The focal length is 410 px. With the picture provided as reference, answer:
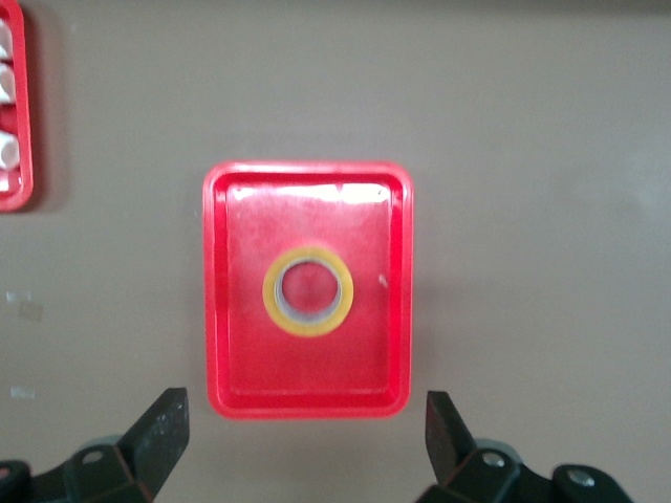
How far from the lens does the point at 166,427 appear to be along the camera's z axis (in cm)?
13.2

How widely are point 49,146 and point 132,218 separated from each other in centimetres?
14.0

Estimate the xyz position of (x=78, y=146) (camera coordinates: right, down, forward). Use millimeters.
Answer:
(-339, -139, 523)

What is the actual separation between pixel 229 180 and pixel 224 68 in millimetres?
146

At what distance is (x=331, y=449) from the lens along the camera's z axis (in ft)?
1.849

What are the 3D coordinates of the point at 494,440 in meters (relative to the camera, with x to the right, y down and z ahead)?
(0.221, 0.266, 0.570)

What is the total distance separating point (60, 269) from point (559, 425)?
2.363 ft

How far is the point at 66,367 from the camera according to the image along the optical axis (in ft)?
1.785

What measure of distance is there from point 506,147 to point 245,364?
0.457 meters

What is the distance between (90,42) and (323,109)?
30.9 centimetres

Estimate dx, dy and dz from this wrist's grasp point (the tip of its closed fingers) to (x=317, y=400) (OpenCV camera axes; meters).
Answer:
(-0.017, 0.138, 0.379)

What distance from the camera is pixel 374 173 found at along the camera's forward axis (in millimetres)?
513

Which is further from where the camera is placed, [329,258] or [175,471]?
[175,471]

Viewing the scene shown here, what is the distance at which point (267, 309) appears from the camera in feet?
1.632

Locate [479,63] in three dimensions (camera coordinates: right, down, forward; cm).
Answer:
(18.6, -25.0, 53.1)

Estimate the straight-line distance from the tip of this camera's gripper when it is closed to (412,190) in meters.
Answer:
0.389

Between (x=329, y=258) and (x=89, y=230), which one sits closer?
(x=329, y=258)

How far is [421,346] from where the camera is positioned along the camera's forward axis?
556 mm

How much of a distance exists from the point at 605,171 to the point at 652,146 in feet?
0.238

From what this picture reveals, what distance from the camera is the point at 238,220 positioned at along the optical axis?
1.758 ft

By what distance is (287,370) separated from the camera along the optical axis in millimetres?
553

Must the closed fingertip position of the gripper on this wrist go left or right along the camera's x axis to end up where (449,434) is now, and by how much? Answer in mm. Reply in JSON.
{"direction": "right", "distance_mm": 43}

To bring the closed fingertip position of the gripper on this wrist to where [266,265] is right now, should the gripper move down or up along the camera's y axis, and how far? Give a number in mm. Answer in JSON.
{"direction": "up", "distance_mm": 43}

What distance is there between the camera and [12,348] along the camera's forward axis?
0.540 meters
